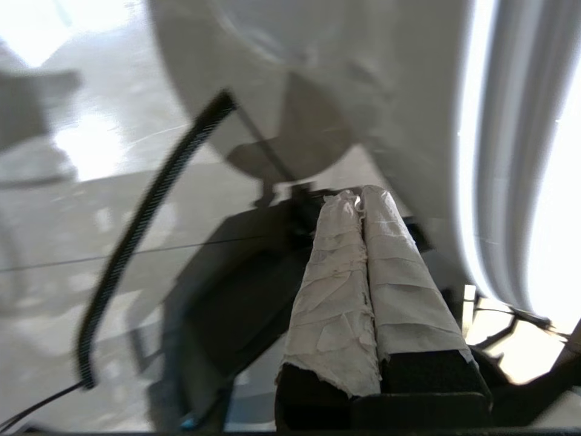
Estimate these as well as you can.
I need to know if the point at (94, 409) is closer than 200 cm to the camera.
yep
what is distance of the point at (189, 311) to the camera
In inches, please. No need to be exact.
around 25 in
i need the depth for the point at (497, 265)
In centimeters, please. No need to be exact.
around 23 cm
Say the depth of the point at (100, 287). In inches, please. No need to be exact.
around 23 in
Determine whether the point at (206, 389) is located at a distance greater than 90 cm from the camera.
nope
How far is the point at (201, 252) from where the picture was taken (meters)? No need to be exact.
around 0.63 m
